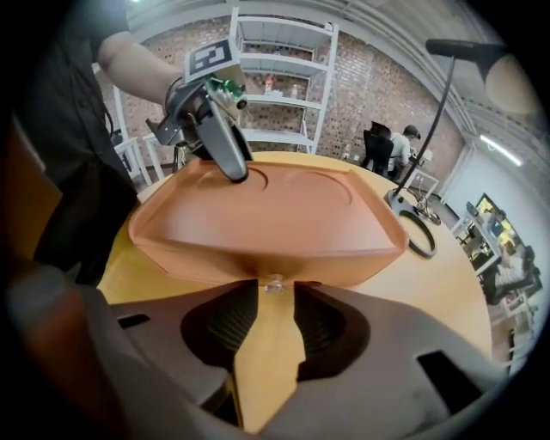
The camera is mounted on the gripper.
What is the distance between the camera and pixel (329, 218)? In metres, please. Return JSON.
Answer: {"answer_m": 0.116}
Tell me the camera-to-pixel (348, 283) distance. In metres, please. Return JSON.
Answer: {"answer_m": 0.132}
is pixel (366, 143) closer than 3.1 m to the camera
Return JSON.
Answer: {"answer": true}
